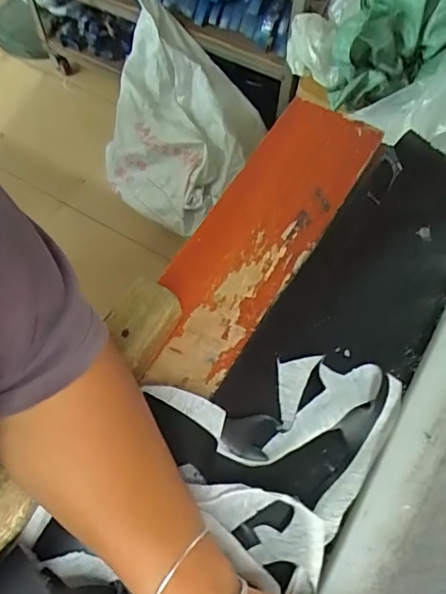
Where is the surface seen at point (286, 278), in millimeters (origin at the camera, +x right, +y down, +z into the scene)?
(59, -18, 471)

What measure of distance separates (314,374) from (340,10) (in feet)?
3.09

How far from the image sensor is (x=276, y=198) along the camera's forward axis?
50.1 cm

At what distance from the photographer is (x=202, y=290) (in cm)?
46.8

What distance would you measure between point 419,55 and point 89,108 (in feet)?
3.70

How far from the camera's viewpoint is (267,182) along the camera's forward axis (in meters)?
0.51

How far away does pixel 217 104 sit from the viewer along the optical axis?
134.8cm

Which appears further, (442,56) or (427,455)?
(442,56)

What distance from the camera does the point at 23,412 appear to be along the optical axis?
11.98 inches

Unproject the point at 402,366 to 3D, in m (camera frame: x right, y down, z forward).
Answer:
(0.160, 0.063, 0.450)

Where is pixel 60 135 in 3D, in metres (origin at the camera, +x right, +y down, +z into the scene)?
(-0.600, -0.595, 1.837)

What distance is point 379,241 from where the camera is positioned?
0.50 meters

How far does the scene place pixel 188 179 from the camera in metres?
1.33

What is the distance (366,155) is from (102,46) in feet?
4.30

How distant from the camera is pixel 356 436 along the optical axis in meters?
0.42

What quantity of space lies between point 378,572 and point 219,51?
1.27 m

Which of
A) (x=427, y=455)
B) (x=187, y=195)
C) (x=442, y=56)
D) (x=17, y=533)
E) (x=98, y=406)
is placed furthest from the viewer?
(x=187, y=195)

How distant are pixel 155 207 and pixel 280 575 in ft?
3.93

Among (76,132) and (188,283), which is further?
(76,132)

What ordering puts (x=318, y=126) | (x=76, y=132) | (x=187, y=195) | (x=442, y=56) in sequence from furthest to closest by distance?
1. (x=76, y=132)
2. (x=187, y=195)
3. (x=442, y=56)
4. (x=318, y=126)

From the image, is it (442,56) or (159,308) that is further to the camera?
(442,56)

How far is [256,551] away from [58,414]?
0.19 m

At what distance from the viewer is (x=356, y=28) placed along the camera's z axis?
91.7 centimetres
